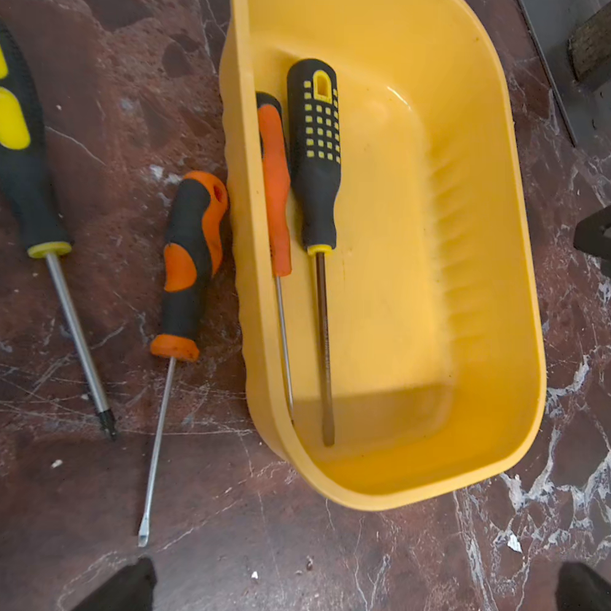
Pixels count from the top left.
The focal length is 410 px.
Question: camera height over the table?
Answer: Roughly 20.3 cm

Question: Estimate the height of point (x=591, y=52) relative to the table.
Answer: Roughly 2.4 cm

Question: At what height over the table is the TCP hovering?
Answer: Roughly 11.7 cm

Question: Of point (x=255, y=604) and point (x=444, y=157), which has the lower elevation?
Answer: Point (x=255, y=604)

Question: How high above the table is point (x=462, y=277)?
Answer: Roughly 2.2 cm

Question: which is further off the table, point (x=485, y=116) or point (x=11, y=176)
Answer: Point (x=485, y=116)

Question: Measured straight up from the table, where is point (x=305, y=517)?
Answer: Roughly 0.0 cm

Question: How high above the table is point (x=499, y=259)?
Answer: Roughly 4.9 cm

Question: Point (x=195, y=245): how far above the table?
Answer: Roughly 2.4 cm

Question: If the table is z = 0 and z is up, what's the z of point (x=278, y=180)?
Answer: Roughly 2.3 cm

